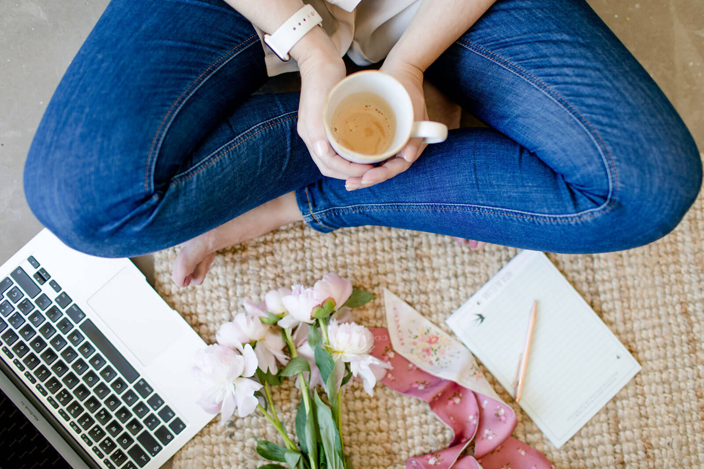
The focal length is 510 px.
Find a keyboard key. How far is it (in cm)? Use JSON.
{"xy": [109, 350], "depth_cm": 60.0}
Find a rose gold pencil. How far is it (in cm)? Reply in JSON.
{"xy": [525, 355], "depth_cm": 65.6}
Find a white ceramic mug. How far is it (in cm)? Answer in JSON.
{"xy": [396, 107], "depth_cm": 43.9}
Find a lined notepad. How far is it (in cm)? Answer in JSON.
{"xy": [555, 348], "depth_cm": 66.4}
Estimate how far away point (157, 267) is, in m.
0.641
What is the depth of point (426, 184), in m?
0.550
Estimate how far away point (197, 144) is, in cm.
50.1
